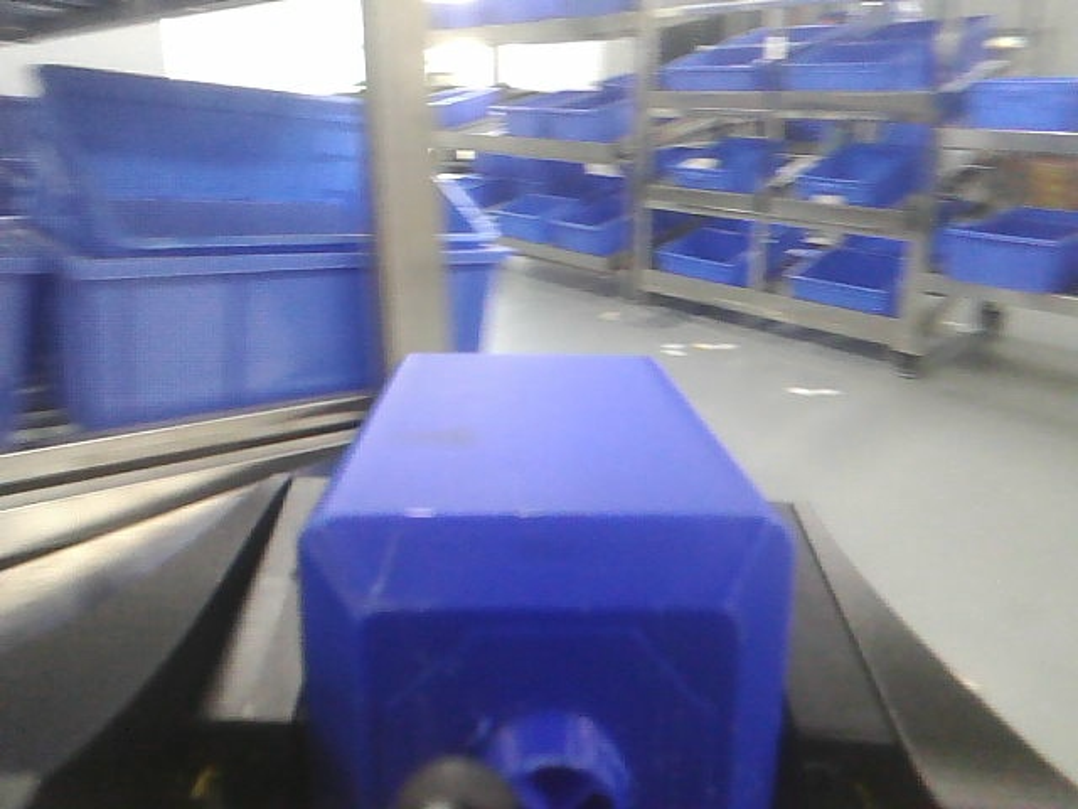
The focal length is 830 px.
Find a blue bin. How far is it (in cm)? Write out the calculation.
Location: (597, 648)
Endpoints: (300, 582), (790, 582)
Size in pixels = 790 - 300 = 490 px
Real size ≈ 4.3 cm
Distance = focal length · real size / size in pixels = 830 · 4.3 / 490 = 7.3 cm
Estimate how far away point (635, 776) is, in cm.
7.2
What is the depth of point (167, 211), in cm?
76.3
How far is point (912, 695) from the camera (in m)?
0.075
